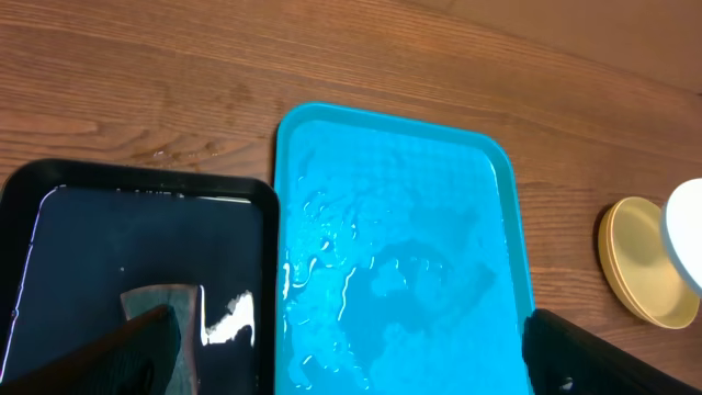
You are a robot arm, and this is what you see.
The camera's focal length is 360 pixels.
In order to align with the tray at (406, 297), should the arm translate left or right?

right

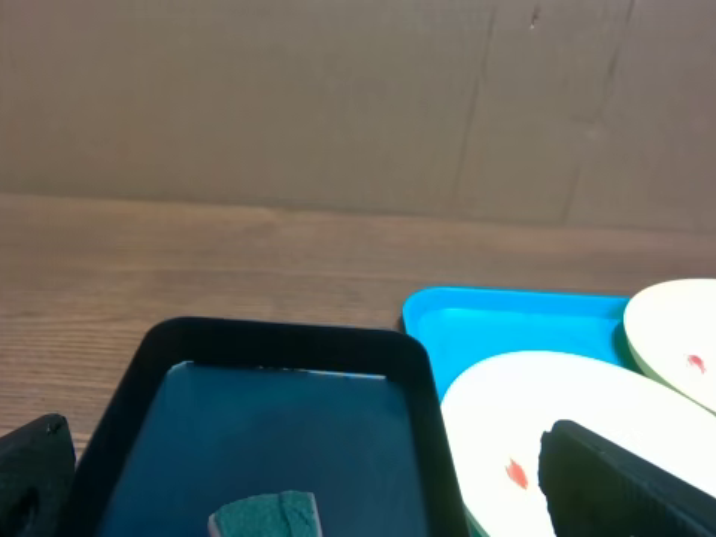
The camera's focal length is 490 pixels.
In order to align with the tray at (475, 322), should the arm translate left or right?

right

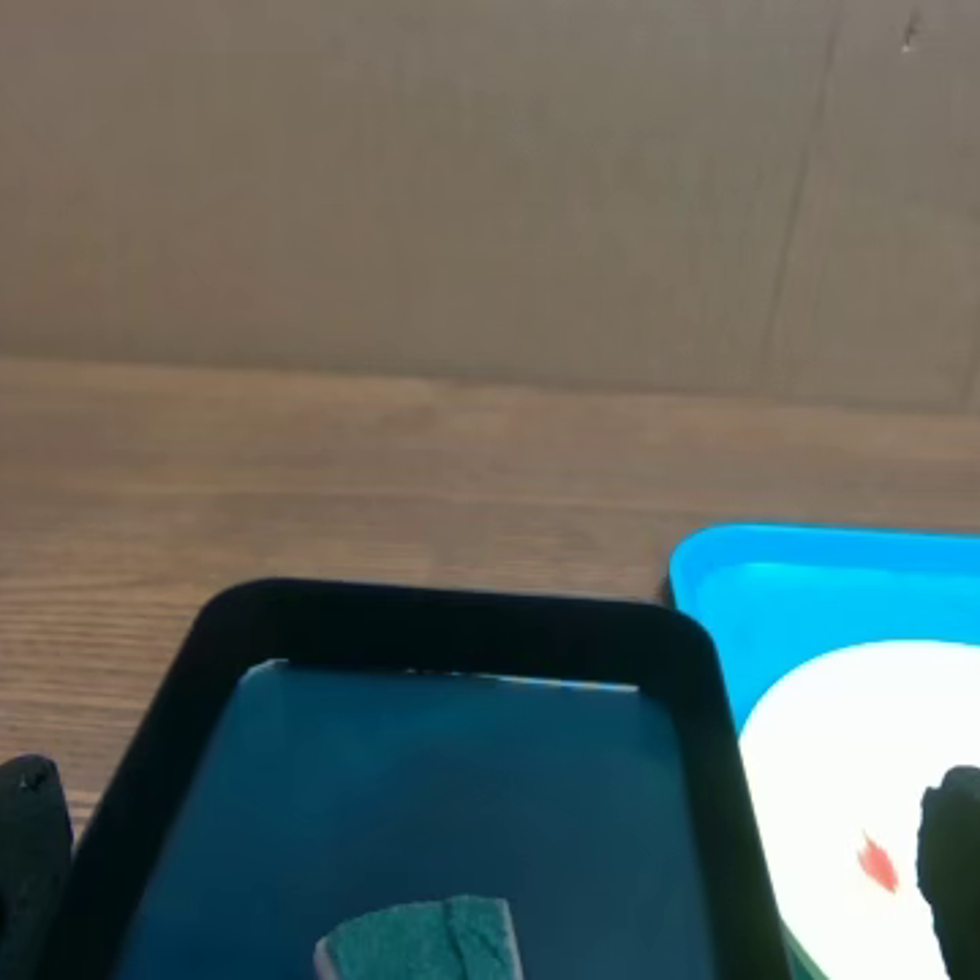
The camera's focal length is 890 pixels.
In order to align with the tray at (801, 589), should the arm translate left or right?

right

